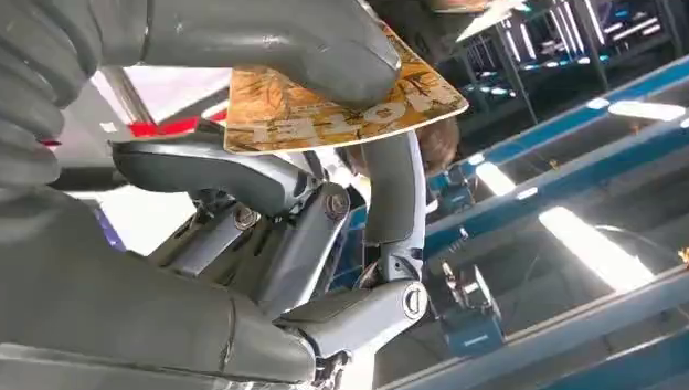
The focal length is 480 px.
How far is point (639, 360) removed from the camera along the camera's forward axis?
200.3 centimetres

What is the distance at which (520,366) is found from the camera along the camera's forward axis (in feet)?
7.633

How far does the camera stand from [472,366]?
2346 mm

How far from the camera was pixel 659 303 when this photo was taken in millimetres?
2209

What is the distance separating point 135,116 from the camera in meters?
1.898

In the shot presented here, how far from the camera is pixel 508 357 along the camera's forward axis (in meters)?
2.323

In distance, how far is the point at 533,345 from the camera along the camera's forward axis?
7.567 ft

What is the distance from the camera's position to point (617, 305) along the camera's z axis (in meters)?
2.233

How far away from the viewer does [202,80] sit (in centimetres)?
474.7
